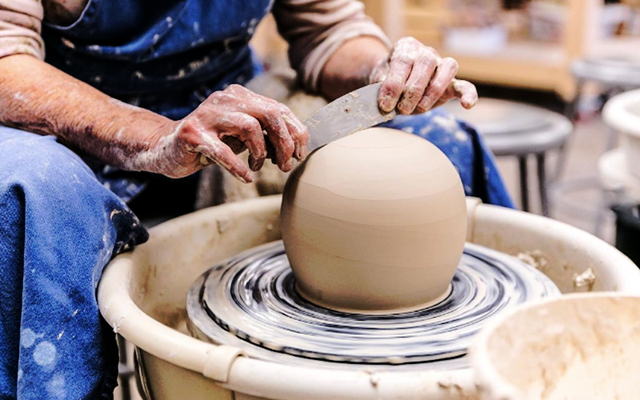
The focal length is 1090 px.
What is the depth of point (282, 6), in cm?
130.8
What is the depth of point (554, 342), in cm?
76.8
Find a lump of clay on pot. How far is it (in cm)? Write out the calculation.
Location: (374, 222)
Opposite edges: (296, 278), (453, 166)
Size in pixels = sqrt((453 - 296)^2 + (278 - 166)^2) = 193 px
True size ≈ 17.1 cm
Depth = focal length * true size / size in pixels = 1090 * 17.1 / 193 = 96.6 cm
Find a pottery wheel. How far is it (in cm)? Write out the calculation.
Location: (354, 338)
Opposite edges: (190, 315), (558, 293)
Size in pixels = sqrt((558 - 190)^2 + (315 - 293)^2) = 369 px
True size ≈ 32.9 cm
Depth = focal length * true size / size in pixels = 1090 * 32.9 / 369 = 97.2 cm
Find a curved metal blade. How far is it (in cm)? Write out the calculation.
Location: (346, 117)
Opposite edges: (309, 134), (377, 101)
Size in pixels = sqrt((377 - 309)^2 + (134 - 101)^2) = 76 px
True size ≈ 7.0 cm
Depth = focal length * true size / size in pixels = 1090 * 7.0 / 76 = 100.4 cm
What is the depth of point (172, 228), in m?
1.098
